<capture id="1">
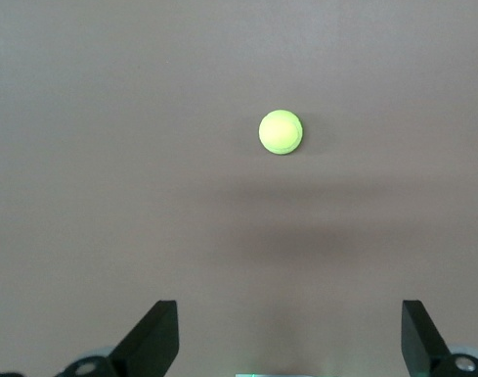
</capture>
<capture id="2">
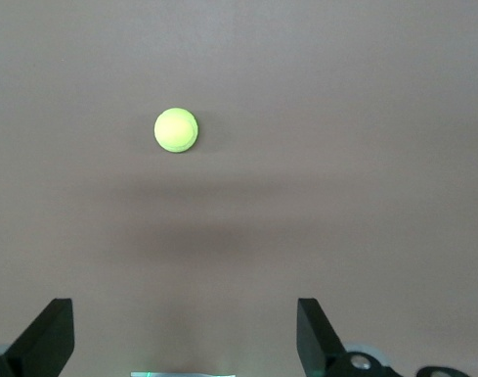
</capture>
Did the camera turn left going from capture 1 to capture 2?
no
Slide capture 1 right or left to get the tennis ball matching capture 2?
left
